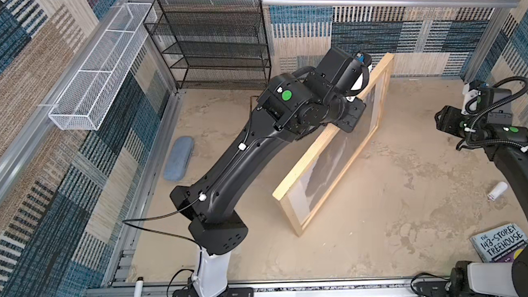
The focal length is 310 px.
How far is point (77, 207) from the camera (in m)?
0.749
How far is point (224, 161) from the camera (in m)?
0.446
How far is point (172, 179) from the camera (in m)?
0.948
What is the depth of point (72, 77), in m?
0.702
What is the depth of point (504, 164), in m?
0.562
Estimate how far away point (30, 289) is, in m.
0.619
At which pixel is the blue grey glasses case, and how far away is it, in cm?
(179, 157), 98.3 cm
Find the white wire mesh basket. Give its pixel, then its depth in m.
(84, 100), 0.720 m
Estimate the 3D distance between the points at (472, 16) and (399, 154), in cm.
54.8
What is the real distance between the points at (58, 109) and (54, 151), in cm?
10.8
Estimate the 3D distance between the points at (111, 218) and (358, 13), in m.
0.986
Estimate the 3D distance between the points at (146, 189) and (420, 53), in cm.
109.9
